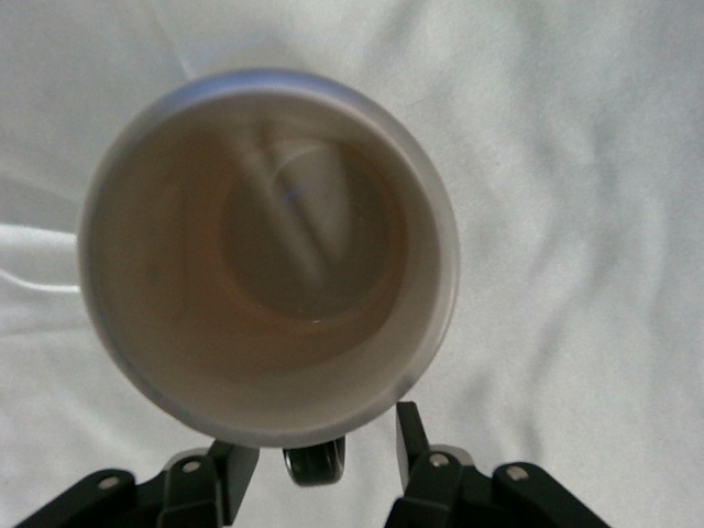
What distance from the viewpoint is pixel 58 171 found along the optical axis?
0.589 ft

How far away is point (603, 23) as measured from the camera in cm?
17.1

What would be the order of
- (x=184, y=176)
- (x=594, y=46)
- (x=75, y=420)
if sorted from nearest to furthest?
(x=184, y=176) < (x=594, y=46) < (x=75, y=420)

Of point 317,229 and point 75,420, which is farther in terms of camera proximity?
point 75,420

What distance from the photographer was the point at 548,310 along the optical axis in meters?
0.189

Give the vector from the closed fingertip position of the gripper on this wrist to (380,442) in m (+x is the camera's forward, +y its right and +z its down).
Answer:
(0.035, 0.023, 0.023)

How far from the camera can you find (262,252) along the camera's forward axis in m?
0.178

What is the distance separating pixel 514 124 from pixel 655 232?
79 millimetres

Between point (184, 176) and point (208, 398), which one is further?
point (184, 176)

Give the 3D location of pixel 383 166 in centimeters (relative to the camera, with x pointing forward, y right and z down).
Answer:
(16.4, 1.1, -3.8)

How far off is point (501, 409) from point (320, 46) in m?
0.178

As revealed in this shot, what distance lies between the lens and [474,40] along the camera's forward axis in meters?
0.172

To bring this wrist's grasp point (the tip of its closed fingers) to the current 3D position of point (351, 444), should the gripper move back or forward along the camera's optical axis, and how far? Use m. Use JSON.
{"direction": "forward", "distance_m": 0.035}

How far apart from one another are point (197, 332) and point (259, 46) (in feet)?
0.383

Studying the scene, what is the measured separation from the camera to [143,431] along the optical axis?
19.7 centimetres

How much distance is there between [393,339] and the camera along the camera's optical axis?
0.448ft

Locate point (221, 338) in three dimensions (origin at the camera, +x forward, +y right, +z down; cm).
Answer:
(14.6, -4.6, 2.5)

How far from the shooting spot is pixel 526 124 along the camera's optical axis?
177 millimetres

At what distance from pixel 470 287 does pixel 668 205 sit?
92mm

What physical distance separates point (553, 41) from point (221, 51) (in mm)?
135

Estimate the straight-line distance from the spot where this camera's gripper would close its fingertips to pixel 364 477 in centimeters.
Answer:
5.8

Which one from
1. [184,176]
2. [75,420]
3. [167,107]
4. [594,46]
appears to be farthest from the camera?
[75,420]

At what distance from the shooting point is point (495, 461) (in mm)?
200

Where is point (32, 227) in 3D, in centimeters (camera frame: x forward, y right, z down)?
(18.3, -14.0, -1.7)

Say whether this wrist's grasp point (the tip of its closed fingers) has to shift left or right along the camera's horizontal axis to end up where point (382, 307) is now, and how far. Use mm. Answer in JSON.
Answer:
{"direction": "right", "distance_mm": 22}

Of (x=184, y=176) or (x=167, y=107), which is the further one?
(x=184, y=176)

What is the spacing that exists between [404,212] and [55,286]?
0.513ft
